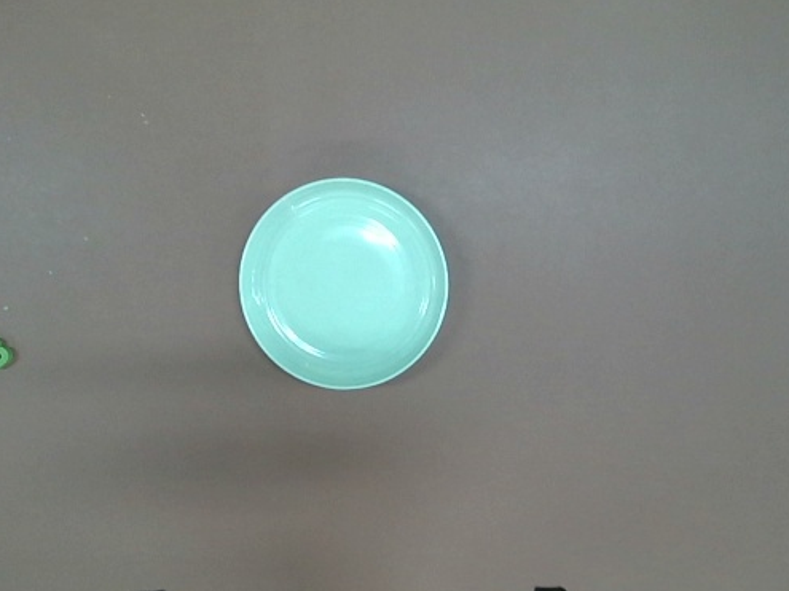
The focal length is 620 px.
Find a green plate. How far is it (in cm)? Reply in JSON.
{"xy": [345, 277], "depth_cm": 60.1}
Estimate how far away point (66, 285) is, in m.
0.615
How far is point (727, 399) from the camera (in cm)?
61.6
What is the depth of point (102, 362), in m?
0.629
